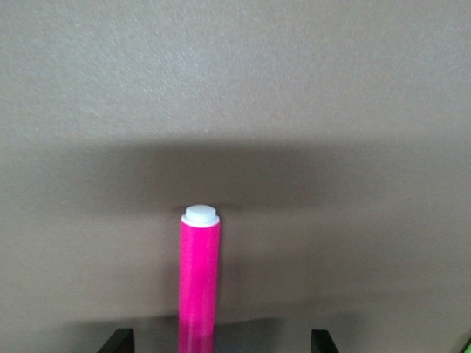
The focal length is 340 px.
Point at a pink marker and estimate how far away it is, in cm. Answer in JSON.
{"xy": [200, 239], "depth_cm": 13.2}
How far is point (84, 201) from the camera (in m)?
0.134
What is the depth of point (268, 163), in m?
0.138
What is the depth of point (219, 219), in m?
0.136
